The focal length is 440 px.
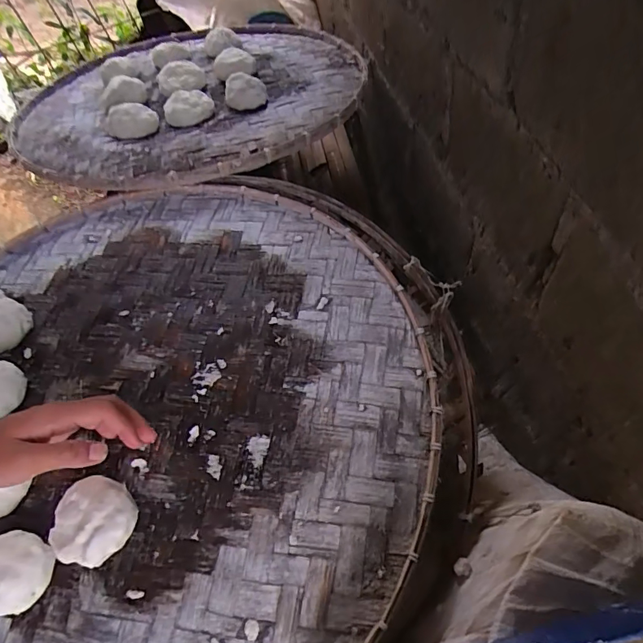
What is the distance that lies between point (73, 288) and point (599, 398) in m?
0.68

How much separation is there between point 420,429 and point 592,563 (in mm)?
187

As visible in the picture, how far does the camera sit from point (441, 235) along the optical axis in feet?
2.87

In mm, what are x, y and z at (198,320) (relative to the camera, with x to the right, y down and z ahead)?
(-159, -1, 568)

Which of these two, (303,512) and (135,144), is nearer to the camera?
(303,512)

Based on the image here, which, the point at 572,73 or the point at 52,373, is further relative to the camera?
the point at 52,373

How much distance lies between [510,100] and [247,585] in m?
0.60

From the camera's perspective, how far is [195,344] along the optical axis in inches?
21.50

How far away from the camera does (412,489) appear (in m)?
0.46

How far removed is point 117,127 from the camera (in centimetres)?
78.7

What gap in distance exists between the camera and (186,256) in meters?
0.63

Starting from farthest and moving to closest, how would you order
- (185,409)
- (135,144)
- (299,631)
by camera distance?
(135,144) > (185,409) > (299,631)

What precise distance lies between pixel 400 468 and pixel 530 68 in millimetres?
457

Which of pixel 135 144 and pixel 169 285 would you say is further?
pixel 135 144

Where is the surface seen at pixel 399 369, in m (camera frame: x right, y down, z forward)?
(0.091, 0.057, 0.519)

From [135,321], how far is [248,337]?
15.3 centimetres

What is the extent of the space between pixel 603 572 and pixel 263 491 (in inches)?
12.43

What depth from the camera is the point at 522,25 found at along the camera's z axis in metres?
0.47

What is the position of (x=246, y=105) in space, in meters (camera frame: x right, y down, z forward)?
(-0.145, -0.414, 0.847)

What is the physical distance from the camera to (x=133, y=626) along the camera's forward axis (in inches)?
16.03

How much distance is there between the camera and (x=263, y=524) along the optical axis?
1.438 ft

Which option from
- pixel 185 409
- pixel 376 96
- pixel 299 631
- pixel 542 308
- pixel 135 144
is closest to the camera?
pixel 299 631

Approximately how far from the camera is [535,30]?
0.46 m
